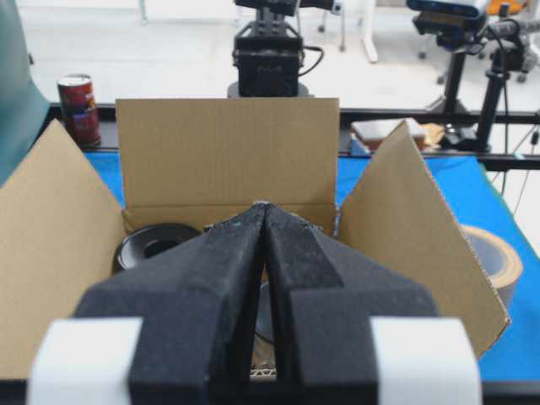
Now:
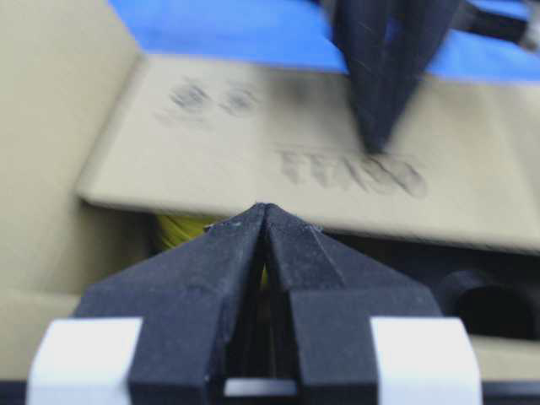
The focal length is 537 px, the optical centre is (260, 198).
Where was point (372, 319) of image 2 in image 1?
on the gripper
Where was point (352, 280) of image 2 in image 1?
on the gripper
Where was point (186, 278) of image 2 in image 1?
on the gripper
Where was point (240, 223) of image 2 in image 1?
on the gripper
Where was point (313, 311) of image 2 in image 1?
on the gripper
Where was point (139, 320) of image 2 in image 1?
on the gripper
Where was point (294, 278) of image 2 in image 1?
on the gripper
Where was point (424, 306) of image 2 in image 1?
on the gripper
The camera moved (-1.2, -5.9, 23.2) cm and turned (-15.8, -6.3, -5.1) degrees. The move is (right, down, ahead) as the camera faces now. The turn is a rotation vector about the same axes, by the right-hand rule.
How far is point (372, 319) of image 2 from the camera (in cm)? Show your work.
Match in image 1: it moves with the camera, so can't triangulate
Estimated depth ~ 7.1 cm
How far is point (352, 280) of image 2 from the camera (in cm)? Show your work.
Match in image 1: it moves with the camera, so can't triangulate
Estimated depth ~ 8.5 cm
